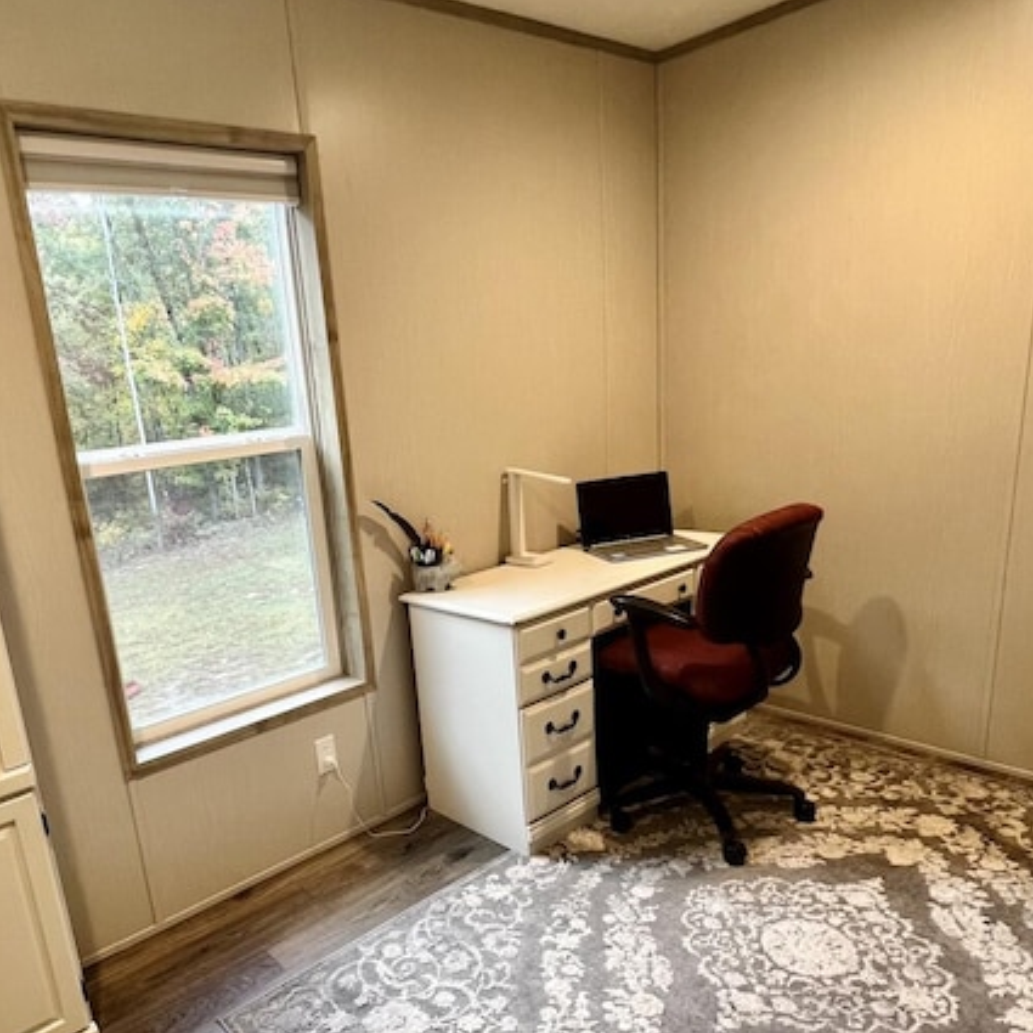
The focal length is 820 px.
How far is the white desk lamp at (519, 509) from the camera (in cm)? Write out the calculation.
Endpoints: (535, 469), (535, 564)
True span ~ 33.0 cm
Span in the image = 564 - 469 = 95 px
Depth = focal length * true span / span in the image = 820 * 33.0 / 95 = 284.8 cm
